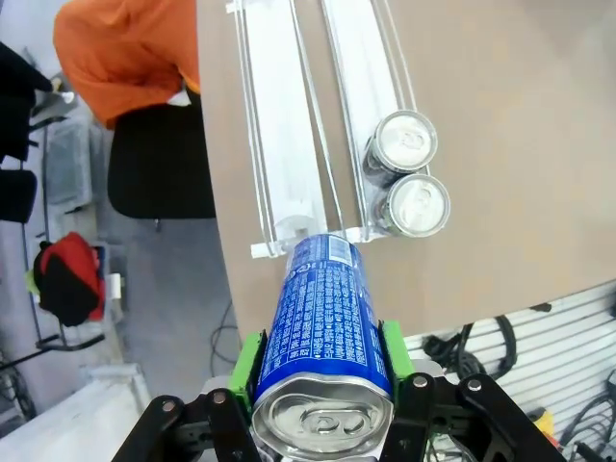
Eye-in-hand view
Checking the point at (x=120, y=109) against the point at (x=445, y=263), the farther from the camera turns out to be the point at (x=120, y=109).
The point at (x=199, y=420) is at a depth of 9.6 cm.
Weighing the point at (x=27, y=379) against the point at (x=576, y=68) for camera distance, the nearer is the point at (x=576, y=68).
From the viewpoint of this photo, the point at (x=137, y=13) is 61.6 cm away.
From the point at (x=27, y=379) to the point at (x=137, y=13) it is 205.8 cm.
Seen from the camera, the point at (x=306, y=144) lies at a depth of 42.7 cm.
